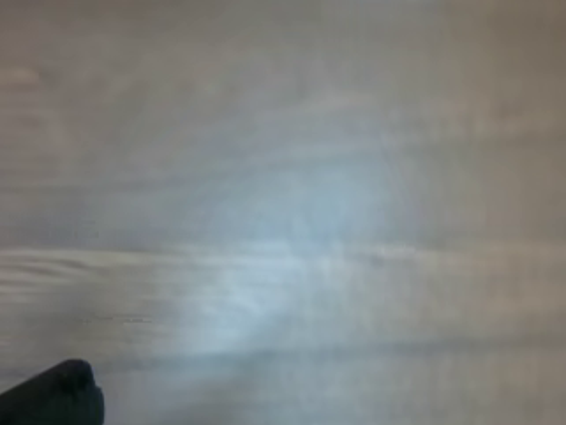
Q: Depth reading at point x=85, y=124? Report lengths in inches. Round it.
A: 16 inches from the camera.
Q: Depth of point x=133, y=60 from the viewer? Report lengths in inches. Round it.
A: Around 17 inches.
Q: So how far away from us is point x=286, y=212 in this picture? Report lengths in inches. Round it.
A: It's roughly 17 inches from the lens.
